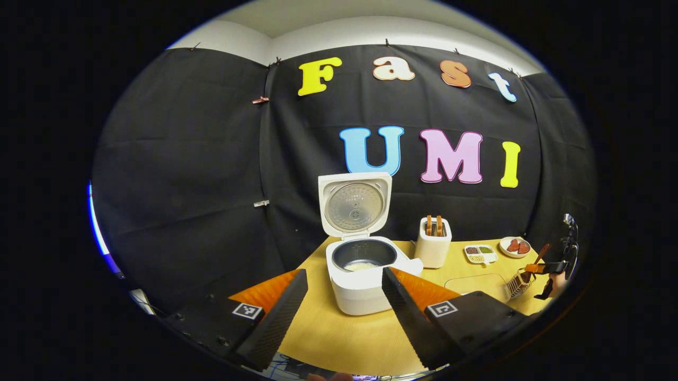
### What's the z-distance of point [392, 135] from the camera? [mm] A rough figure will do. Tell me briefly.
The distance from the camera to point [392, 135] is 778 millimetres.

### distance from camera to point [446, 192]? [mm] A rough figure will do. Tell me briefly.
From where the picture was taken, point [446, 192] is about 731 millimetres away.

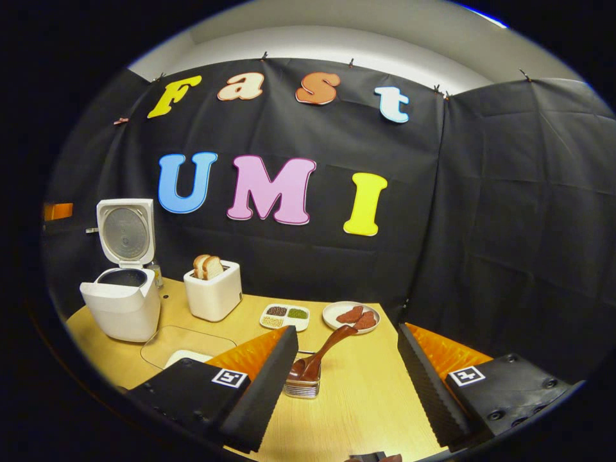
### What's the z-distance of the toaster @ [213, 292] from the camera? [mm] A rough figure will do. Tell me briefly.
The distance from the camera to the toaster @ [213, 292] is 537 millimetres.

### distance from camera to point [504, 226]? [mm] A rough figure will do. Tell me briefly.
From where the picture was taken, point [504, 226] is about 511 millimetres away.

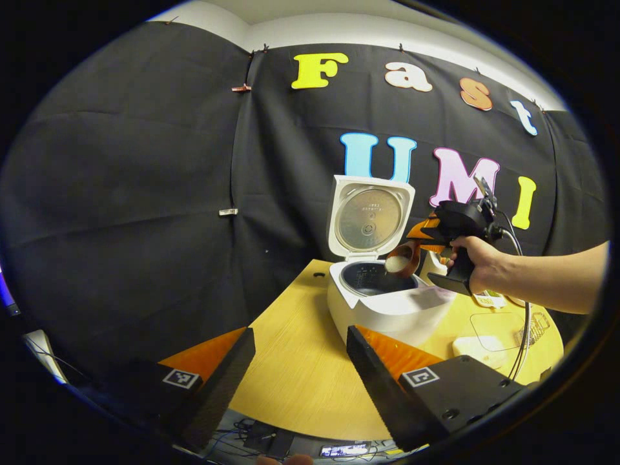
### What's the z-distance of the rice cooker @ [391, 303] from the camera? [mm] A rough figure will do. Tell me briefly.
The distance from the camera to the rice cooker @ [391, 303] is 333 millimetres.

### distance from camera to the counter @ [294, 381]? [mm] A rough figure will do. Tell me briefly.
From where the picture was taken, the counter @ [294, 381] is about 303 millimetres away.

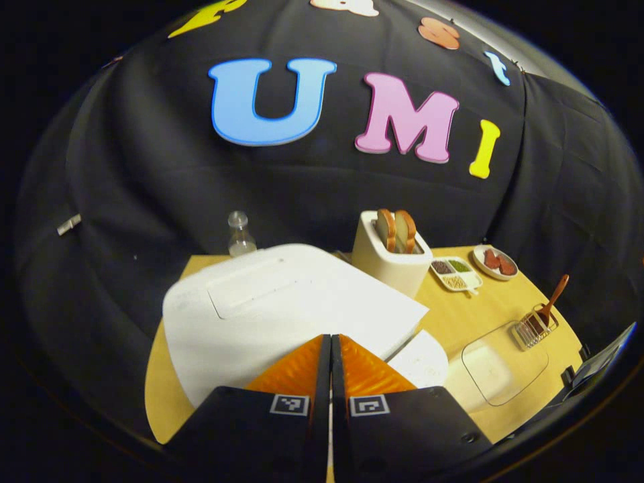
### What's the z-distance of the white rice cooker @ [273, 314] from the camera? [mm] A rough figure will do. Tell me briefly.
The distance from the camera to the white rice cooker @ [273, 314] is 186 millimetres.

### distance from camera to point [164, 146]? [mm] A rough figure will do. Tell me briefly.
From where the picture was taken, point [164, 146] is about 397 millimetres away.

